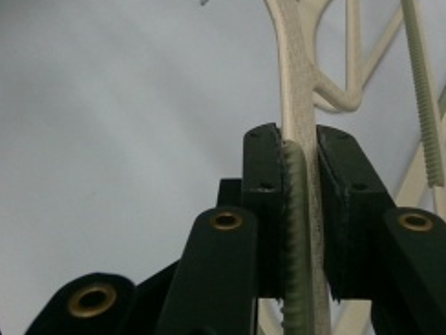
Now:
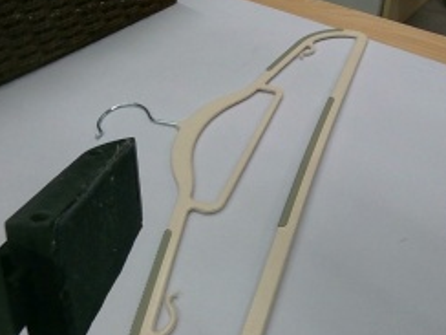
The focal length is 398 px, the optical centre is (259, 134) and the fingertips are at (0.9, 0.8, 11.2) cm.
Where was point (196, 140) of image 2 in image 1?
[322, 12]
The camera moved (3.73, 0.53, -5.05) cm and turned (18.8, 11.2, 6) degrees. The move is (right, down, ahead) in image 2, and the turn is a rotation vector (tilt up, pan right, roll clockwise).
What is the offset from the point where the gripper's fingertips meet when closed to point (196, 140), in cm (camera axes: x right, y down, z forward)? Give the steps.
In image 1: (322, 12)
Lens distortion: small
Corrected for the turn = (322, 12) rotated by (-18.8, -11.2, -6) degrees = (236, 145)
Disparity in x = 236 - 196 = 40 px
Pixels from centre = 236 - 259 = -23 px
Depth = (focal length * move right - pixels from centre * move ahead) / disparity = (398 * 3.73 - (-23) * (-5.05)) / 40 = (1484.54 - 116.15) / 40 = 1368.39 / 40 = 34.2 cm
Right of the camera = (x - centre x) * depth / focal length = (196 - 259) * 34.2 / 398 = -5.4 cm
Down from the camera = (y - centre y) * depth / focal length = (140 - 134) * 34.2 / 398 = 0.5 cm
From the fingertips = (right, down, depth) - fingertips = (-5.4, 0.5, 34.2) - (0.9, 0.8, 11.2) = (-6.3, -0.3, 23.0) cm
Between the fingers? no
